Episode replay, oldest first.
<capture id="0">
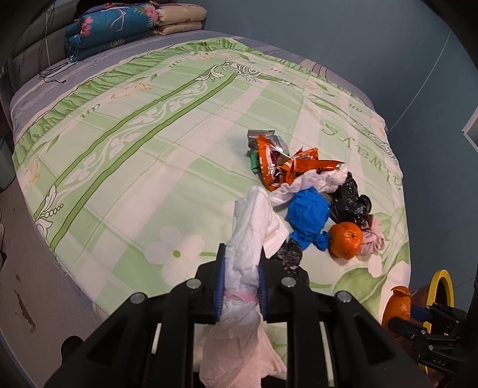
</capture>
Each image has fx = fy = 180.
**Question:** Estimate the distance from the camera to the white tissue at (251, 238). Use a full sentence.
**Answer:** The camera is separated from the white tissue at (251, 238) by 0.101m.

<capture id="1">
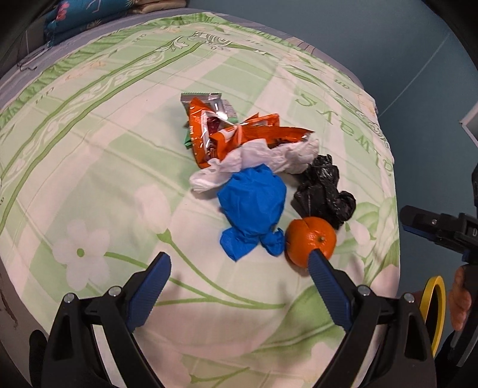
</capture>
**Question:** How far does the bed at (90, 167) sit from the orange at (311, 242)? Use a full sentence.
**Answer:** The vector from the orange at (311, 242) to the bed at (90, 167) has a length of 0.253m.

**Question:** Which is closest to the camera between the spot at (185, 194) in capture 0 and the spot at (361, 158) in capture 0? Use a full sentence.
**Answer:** The spot at (185, 194) in capture 0 and the spot at (361, 158) in capture 0 differ in depth, and the closer of them is the spot at (185, 194) in capture 0.

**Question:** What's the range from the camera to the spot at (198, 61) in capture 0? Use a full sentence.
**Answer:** The z-distance from the camera to the spot at (198, 61) in capture 0 is 0.519m.

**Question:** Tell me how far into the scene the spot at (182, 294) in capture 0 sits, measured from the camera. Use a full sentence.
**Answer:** The distance between the camera and the spot at (182, 294) in capture 0 comes out to 0.068m.

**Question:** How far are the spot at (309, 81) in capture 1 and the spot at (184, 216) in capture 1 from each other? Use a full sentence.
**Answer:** A straight line from the spot at (309, 81) in capture 1 to the spot at (184, 216) in capture 1 would be 0.496m long.

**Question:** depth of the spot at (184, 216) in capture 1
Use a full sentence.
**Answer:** From the lens, the spot at (184, 216) in capture 1 is about 0.171m away.

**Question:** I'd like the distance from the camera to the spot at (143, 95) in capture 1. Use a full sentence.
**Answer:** Along the camera's viewing axis, the spot at (143, 95) in capture 1 is 0.235m out.

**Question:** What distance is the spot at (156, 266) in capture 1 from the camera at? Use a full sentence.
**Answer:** The distance between the lens and the spot at (156, 266) in capture 1 is 0.095m.

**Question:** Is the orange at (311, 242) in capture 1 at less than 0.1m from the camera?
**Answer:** No.

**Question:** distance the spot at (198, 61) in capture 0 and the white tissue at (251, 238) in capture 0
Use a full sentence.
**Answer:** The estimated distance from the white tissue at (251, 238) in capture 0 to the spot at (198, 61) in capture 0 is 0.700m.

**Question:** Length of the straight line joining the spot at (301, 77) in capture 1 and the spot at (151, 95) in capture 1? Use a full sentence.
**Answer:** Going straight from the spot at (301, 77) in capture 1 to the spot at (151, 95) in capture 1 covers 0.400m.

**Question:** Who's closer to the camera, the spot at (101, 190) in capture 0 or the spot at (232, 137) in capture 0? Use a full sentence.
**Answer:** From the camera's viewpoint, the closer of the spot at (101, 190) in capture 0 and the spot at (232, 137) in capture 0 is the spot at (101, 190) in capture 0.

